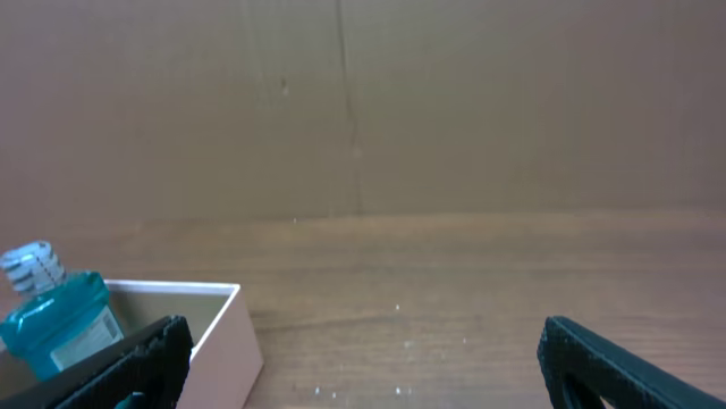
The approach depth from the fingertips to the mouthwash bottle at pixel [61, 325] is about 6.0 inches.
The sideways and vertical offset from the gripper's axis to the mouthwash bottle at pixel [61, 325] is 9.5 inches to the left and 5.6 inches down.
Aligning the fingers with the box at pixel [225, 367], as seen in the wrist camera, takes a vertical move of 7.2 inches down.
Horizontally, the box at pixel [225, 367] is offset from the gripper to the left.
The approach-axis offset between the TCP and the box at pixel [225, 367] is 5.9 inches.
